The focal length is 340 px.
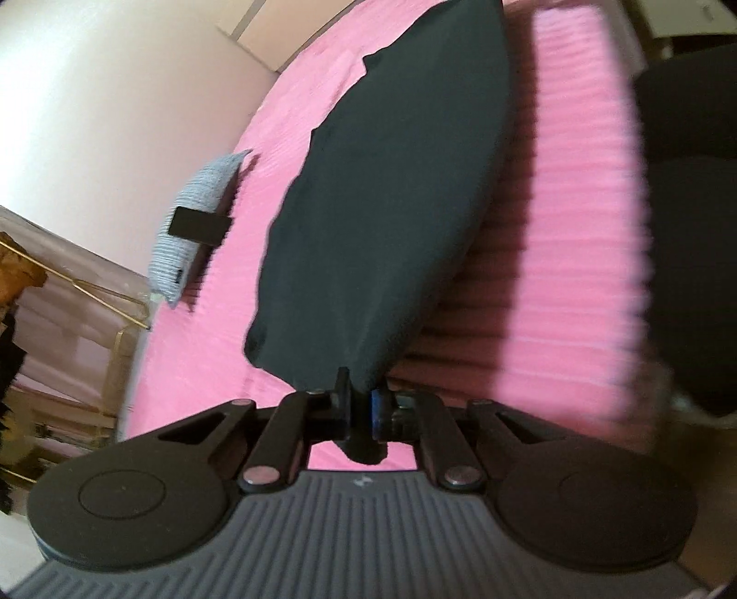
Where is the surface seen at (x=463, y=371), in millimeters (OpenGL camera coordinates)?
(51, -39, -175)

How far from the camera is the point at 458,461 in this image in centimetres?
6.7

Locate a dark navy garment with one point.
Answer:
[396,184]

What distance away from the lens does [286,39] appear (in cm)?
122.2

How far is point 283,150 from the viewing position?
2.173ft

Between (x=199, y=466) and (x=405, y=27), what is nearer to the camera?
(x=199, y=466)

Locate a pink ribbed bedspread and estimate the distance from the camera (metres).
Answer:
(585, 231), 0.147 metres

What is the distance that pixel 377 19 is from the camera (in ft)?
2.127

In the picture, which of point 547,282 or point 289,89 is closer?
point 547,282

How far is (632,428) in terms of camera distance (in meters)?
0.100

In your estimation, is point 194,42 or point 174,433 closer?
point 174,433

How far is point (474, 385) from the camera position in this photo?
0.167 m

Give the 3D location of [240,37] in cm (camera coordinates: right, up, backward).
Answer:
(-61.6, 126.6, -125.3)

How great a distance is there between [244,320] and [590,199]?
416mm

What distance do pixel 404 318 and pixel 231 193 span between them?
83.0 cm

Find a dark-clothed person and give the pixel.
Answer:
(691, 184)

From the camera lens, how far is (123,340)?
5.048 feet

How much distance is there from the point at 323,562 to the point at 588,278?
156mm

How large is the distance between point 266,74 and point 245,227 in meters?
1.302

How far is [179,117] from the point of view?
1.210 metres
